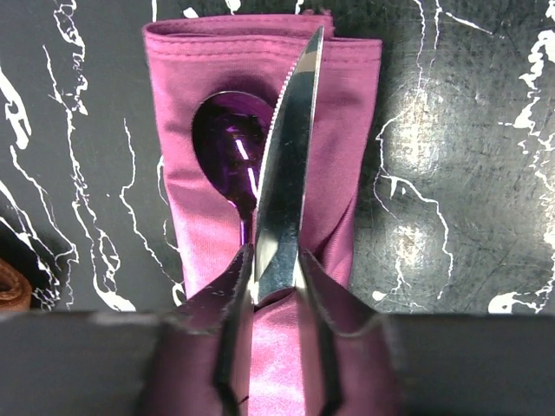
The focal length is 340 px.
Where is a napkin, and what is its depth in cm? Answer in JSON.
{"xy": [203, 56], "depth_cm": 12.4}
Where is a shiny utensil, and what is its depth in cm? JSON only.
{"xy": [288, 143], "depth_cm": 11.3}
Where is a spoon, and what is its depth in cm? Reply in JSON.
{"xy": [231, 120], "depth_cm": 12.7}
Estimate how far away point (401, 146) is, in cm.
13.9
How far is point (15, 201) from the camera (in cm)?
19.9
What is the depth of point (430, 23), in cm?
12.1
